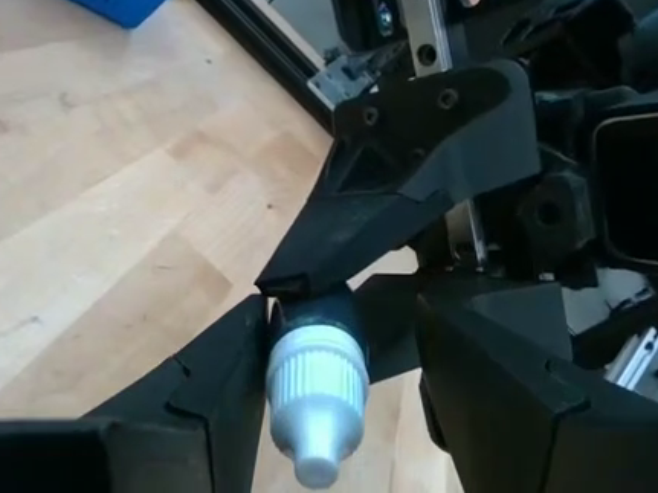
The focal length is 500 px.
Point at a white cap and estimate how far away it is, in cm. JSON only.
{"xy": [316, 364], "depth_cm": 8.2}
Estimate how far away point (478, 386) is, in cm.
7.7
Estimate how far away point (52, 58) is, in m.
0.30
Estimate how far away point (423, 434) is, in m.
0.32
